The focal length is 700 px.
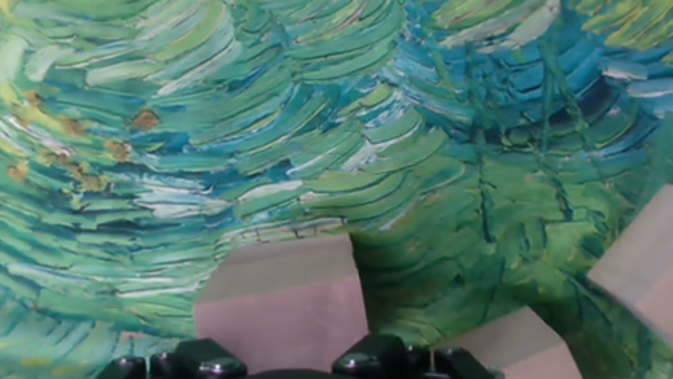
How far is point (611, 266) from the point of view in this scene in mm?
339

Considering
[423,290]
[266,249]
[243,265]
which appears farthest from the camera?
[423,290]

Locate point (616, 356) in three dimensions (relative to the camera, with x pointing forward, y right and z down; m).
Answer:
(0.359, 0.138, 0.082)

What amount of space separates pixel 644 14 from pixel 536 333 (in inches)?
6.39

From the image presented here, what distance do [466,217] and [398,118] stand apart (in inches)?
2.36

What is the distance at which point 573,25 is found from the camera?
1.125ft

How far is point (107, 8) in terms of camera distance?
13.44 inches

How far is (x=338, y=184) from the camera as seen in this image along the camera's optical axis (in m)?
0.349

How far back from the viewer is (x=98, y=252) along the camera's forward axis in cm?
35.1

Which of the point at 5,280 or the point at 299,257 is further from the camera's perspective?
the point at 5,280

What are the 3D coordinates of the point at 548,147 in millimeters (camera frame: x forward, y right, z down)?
(350, 104, -21)

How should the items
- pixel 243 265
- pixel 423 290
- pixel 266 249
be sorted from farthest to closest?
pixel 423 290 > pixel 266 249 > pixel 243 265

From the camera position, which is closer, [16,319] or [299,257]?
[299,257]

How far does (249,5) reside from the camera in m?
0.342

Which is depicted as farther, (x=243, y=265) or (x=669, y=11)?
(x=669, y=11)

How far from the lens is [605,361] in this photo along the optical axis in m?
0.359

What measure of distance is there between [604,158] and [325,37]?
148 millimetres

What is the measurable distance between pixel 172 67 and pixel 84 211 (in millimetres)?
86

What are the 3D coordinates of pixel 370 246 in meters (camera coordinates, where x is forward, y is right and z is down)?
(0.352, 0.017, 0.029)

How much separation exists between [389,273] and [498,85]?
10.7 centimetres

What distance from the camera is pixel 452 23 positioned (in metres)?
0.344

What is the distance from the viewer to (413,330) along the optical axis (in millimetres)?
356

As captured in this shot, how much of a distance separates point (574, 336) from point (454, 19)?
16.8 centimetres
